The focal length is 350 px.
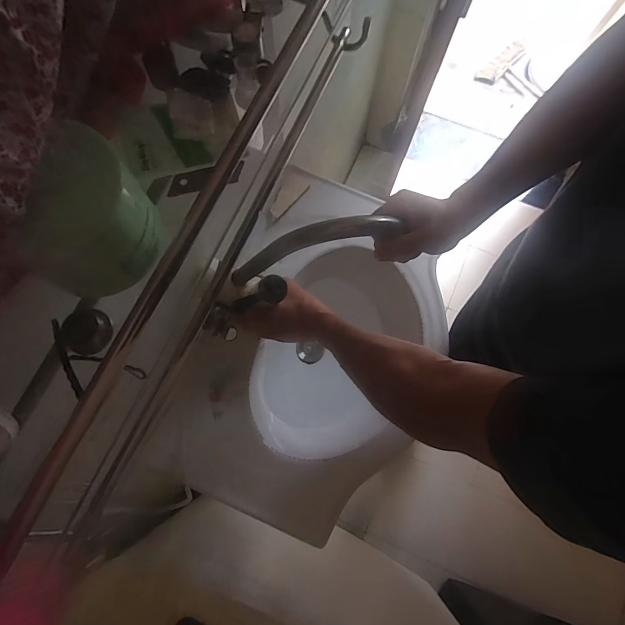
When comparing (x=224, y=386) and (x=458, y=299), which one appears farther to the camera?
(x=458, y=299)

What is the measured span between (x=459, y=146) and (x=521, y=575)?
1671 mm

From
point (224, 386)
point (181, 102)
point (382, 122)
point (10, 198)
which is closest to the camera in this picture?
point (10, 198)

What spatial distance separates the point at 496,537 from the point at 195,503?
1.076 metres

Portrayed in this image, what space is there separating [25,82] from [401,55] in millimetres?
1399

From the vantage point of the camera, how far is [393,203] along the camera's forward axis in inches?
15.41

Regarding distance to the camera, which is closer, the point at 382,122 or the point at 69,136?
the point at 69,136

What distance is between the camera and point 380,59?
122.2 cm

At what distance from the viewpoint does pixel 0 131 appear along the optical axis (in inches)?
6.38

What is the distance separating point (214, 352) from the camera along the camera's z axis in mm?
608

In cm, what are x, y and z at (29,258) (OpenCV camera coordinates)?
(-14.5, -2.7, 18.2)

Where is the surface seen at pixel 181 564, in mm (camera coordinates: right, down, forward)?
(-197, 380, 513)

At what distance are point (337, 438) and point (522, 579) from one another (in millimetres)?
986

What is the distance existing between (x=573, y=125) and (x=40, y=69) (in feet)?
1.456

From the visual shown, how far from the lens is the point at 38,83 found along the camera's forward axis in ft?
0.548

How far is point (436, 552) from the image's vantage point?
1.143m

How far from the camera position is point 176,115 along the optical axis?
26.6 cm

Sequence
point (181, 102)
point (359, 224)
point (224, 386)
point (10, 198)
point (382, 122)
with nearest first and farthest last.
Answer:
point (10, 198)
point (181, 102)
point (359, 224)
point (224, 386)
point (382, 122)

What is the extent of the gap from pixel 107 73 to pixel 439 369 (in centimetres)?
33.9

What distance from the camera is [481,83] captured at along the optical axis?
64.49 inches

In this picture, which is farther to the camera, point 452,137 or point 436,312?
point 452,137

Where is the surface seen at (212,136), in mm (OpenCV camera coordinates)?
(-73, -127, 266)

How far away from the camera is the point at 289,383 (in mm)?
737
